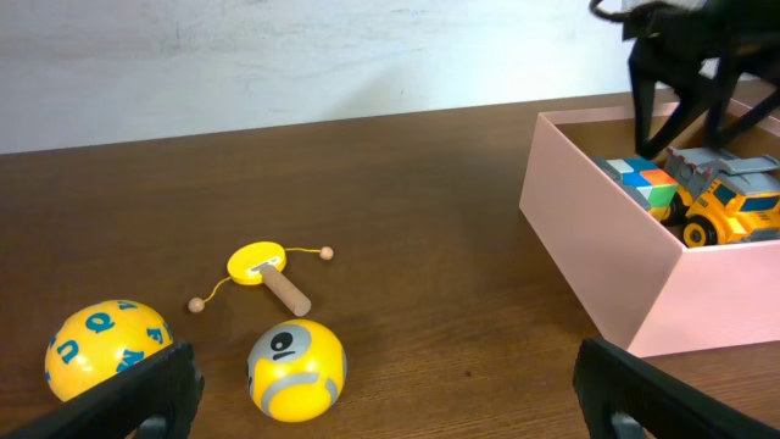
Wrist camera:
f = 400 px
how far ahead along the gripper direction is the yellow ball at 115,333
Round it.
Looks like 4 inches.
What direction, left or right, puts the gripper in line with the toy vehicle at 726,196?
Right, no doubt.
From the fingertips, how far forward (along the gripper axis) is the toy vehicle at 726,196? Round it.
Looks like 9 inches.
Is the gripper to the left of the yellow ball at 115,333 in the image?
no
